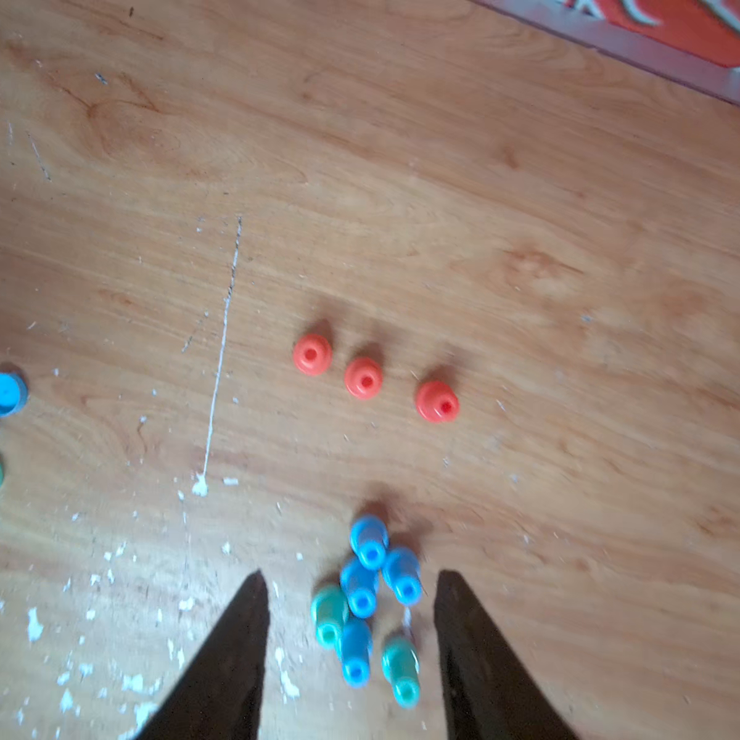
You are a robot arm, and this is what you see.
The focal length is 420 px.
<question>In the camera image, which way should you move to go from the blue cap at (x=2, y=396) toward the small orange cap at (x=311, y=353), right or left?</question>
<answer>right</answer>
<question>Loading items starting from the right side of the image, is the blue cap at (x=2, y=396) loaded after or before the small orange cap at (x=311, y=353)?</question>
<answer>after</answer>
